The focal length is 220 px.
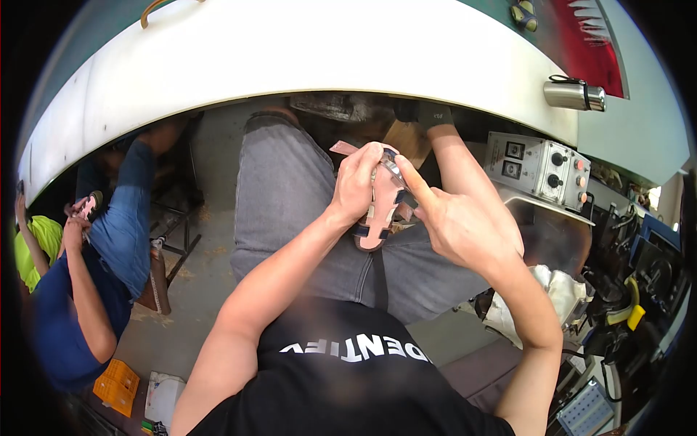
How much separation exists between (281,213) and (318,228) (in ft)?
0.334

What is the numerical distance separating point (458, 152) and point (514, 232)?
0.694 feet

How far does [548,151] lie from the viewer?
0.469 meters

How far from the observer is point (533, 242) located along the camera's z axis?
552mm

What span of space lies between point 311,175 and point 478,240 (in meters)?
0.283

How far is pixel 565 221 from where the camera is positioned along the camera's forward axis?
458 mm

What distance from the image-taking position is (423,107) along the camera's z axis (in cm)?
49.1

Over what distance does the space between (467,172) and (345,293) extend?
1.127ft

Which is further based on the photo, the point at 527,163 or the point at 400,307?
the point at 527,163

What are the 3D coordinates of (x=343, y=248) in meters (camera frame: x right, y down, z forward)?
(-0.025, 0.043, 0.398)

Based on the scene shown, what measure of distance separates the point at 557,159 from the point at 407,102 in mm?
490

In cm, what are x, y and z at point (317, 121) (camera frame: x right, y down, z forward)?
(-18.0, -47.3, 93.8)

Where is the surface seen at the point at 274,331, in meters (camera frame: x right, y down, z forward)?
(-0.125, 0.161, 0.292)

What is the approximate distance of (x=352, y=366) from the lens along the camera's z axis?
0.698 ft

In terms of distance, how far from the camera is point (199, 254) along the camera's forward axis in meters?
1.077

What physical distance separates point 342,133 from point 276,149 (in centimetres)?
66.4

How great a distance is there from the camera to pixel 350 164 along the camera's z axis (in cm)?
30.0

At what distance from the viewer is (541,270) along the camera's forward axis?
34.3 cm

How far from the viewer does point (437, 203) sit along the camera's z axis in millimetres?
242
